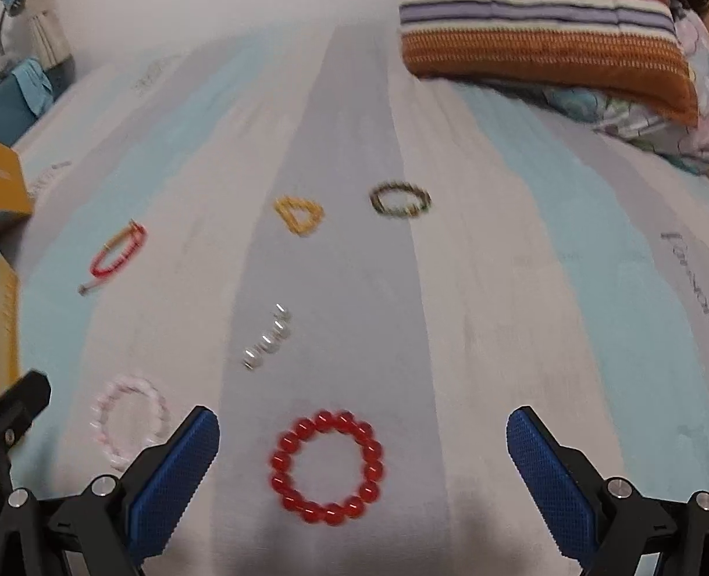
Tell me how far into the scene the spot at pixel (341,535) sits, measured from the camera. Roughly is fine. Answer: About 17 centimetres from the camera.
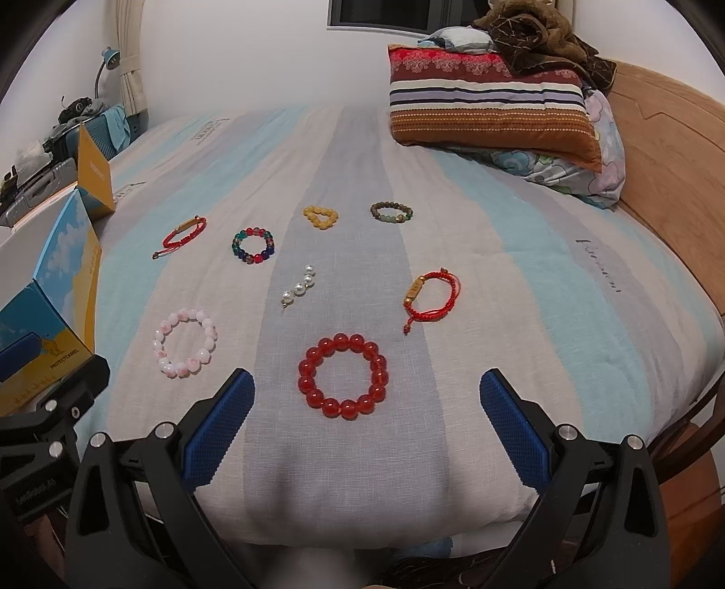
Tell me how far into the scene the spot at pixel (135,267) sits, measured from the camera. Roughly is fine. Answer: About 27 centimetres from the camera.
